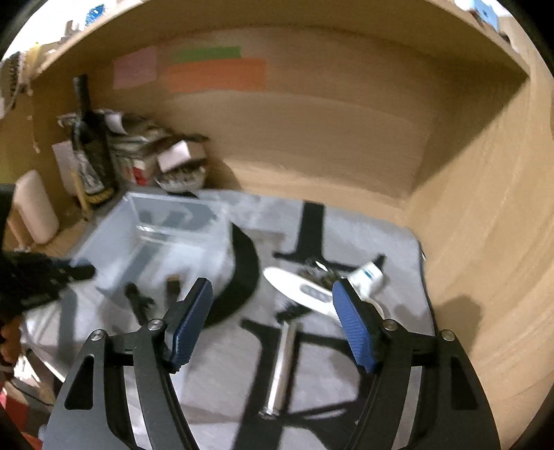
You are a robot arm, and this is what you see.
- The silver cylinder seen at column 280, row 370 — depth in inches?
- 7.0 inches
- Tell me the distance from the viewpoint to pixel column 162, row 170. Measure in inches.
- 14.4 inches
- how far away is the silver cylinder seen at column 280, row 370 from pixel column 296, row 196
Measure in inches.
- 13.4 inches
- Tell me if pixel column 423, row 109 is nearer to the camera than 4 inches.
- no
